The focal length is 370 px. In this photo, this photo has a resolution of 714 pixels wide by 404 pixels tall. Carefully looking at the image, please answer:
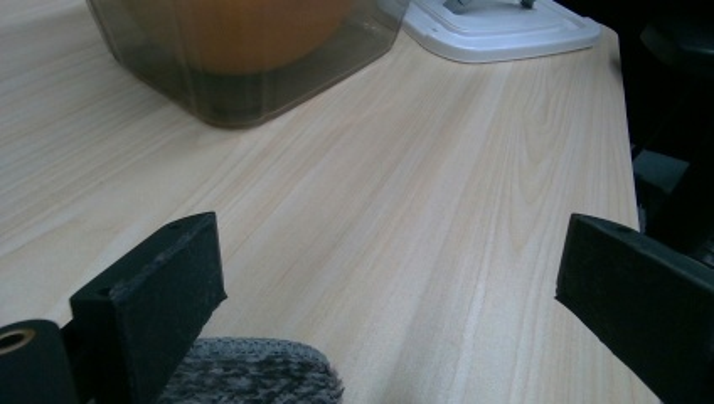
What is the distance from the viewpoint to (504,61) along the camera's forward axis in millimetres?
341

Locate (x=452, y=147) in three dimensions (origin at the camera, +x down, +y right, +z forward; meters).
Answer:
(-0.036, 0.063, 0.242)

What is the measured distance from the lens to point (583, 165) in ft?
0.829

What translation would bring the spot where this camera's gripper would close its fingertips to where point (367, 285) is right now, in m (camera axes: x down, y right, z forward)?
(0.030, -0.005, 0.052)

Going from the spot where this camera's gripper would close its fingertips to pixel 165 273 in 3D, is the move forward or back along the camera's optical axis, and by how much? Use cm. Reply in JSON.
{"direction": "back", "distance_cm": 4.7}

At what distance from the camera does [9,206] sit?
0.527ft

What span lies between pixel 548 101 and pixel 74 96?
0.339 meters

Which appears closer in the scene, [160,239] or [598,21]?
[160,239]

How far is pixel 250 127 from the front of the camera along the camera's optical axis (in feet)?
0.727

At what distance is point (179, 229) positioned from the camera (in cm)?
7.8

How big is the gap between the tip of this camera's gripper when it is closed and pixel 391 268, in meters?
0.064

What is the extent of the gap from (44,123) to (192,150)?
0.261ft

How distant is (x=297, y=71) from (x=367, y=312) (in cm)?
15.1

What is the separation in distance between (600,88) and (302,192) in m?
0.309

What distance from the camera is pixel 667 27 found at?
1.063 feet

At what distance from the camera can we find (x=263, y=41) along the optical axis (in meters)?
0.188

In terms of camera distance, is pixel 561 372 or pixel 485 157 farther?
pixel 485 157

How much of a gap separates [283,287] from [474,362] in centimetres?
8.5

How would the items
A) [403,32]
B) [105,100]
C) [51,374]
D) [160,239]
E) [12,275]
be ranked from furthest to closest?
[403,32] > [105,100] > [12,275] > [160,239] > [51,374]

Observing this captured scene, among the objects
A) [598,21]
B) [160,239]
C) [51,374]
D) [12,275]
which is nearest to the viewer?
[51,374]

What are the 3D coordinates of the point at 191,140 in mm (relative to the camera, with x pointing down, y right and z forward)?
(-35, -94, 206)

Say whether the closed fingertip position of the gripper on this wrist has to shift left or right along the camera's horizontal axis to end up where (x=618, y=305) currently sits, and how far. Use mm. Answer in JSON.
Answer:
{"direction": "right", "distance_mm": 41}

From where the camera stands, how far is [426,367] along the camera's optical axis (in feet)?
0.477

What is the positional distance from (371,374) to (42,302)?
0.418 ft

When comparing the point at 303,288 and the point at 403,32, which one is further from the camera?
the point at 403,32

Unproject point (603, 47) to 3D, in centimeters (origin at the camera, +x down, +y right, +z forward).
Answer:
(-17.3, 27.6, 40.6)

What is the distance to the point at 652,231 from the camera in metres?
0.470
